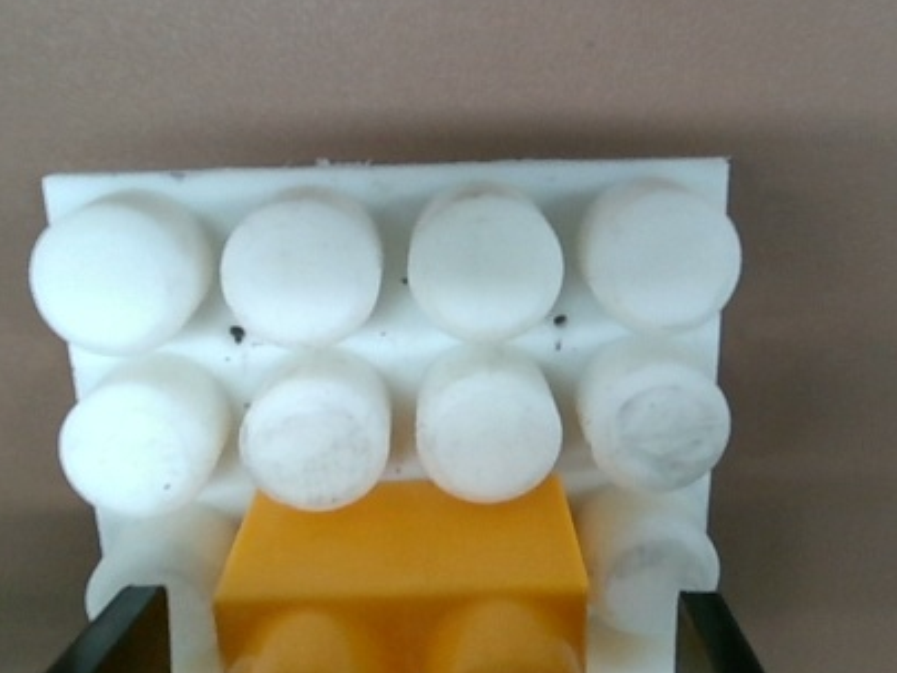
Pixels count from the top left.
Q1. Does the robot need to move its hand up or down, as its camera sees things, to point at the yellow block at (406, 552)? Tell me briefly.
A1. Head up to aim at the yellow block at (406, 552).

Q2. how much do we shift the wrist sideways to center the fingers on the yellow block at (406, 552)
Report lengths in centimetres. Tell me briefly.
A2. 0.3 centimeters to the left, approximately.

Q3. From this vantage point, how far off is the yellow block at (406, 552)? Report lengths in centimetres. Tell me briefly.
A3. Estimated at 14.9 centimeters.

